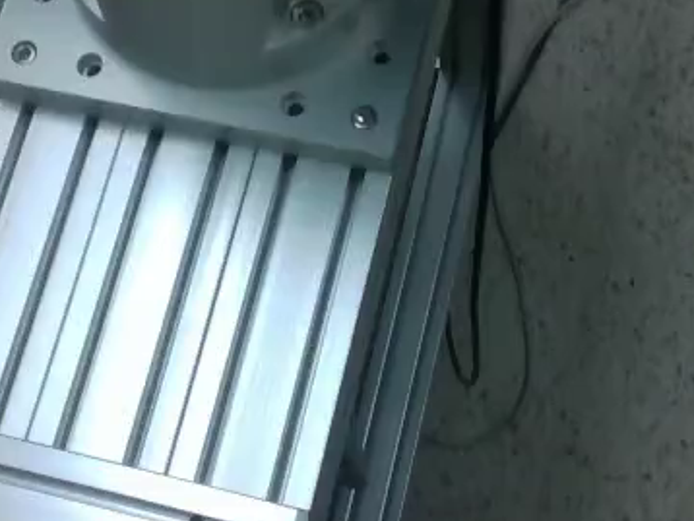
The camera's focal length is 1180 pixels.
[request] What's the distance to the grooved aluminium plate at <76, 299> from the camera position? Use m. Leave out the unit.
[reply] 0.480
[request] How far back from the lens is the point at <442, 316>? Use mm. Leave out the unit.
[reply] 1131
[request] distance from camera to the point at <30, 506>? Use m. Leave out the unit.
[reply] 0.455
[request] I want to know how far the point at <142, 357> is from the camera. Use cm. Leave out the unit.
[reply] 47.1
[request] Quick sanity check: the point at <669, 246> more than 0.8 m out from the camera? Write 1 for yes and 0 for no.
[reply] 1
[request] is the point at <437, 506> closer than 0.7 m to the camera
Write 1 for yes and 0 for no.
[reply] 0
